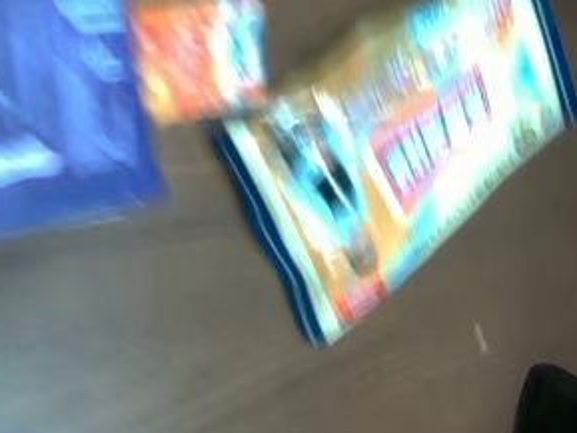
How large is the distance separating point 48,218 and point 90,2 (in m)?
0.082

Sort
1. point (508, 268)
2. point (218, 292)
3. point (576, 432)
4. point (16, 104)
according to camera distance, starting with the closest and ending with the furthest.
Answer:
point (576, 432) < point (16, 104) < point (218, 292) < point (508, 268)

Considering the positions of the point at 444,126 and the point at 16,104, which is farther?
the point at 444,126

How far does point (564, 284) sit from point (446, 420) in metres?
0.131

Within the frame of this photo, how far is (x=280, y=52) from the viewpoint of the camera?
0.338 m

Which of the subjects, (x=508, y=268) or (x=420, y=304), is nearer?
(x=420, y=304)

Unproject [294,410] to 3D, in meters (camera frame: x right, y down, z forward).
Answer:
(0.002, 0.112, 0.391)

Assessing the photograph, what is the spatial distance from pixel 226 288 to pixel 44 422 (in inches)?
4.46

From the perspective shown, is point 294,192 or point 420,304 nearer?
point 294,192

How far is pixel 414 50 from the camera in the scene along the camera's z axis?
36.0cm

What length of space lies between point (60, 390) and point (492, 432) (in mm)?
317

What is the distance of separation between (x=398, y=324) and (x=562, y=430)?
0.334 metres

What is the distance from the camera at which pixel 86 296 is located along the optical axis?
30.5cm

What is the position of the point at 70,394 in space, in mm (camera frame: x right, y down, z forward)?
(-107, 88, 311)

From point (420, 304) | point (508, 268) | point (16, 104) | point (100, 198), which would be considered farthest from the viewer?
point (508, 268)

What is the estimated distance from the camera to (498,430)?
0.497 m

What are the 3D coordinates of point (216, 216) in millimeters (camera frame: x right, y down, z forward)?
(-38, 0, 337)

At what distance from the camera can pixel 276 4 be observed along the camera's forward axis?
1.087ft

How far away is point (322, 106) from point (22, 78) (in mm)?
162

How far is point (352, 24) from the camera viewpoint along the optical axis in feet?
1.180

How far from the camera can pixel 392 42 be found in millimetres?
358

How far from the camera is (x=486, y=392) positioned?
0.482 meters

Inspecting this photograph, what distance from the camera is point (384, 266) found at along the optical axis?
0.363 meters
